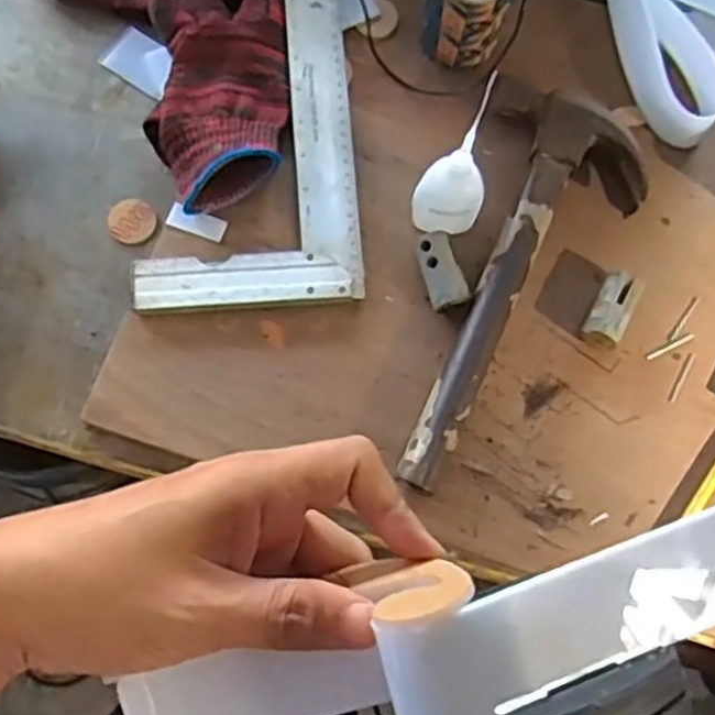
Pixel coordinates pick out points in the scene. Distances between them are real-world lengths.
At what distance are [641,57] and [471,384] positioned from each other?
0.894 ft

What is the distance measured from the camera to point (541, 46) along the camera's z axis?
0.603 metres

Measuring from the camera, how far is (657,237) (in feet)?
1.908

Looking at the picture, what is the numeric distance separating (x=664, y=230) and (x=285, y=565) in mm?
402

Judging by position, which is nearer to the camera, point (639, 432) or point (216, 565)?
point (216, 565)

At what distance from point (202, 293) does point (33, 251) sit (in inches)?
5.06

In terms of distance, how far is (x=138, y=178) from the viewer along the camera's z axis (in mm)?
590

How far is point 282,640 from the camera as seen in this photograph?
10.60 inches

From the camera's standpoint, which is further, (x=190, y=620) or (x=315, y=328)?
(x=315, y=328)

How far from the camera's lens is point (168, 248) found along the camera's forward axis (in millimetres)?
566

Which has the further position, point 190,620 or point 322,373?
point 322,373

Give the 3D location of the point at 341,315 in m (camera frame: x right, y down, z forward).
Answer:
(-0.011, -0.028, 0.555)

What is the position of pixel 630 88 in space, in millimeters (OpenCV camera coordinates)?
(197, -194, 607)

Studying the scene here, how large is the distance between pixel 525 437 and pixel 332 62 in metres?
0.295

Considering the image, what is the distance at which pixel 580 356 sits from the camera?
555 millimetres

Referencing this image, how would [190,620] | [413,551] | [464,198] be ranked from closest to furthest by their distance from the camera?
[190,620], [413,551], [464,198]

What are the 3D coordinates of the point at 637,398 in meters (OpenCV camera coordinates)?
(0.183, 0.027, 0.547)

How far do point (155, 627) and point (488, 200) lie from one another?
411mm

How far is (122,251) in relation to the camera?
1.892 feet

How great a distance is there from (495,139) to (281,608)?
0.417 metres

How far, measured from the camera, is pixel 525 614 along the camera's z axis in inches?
10.27

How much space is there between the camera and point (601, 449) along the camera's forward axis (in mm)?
535

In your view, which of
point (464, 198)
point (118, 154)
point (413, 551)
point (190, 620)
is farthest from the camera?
point (118, 154)
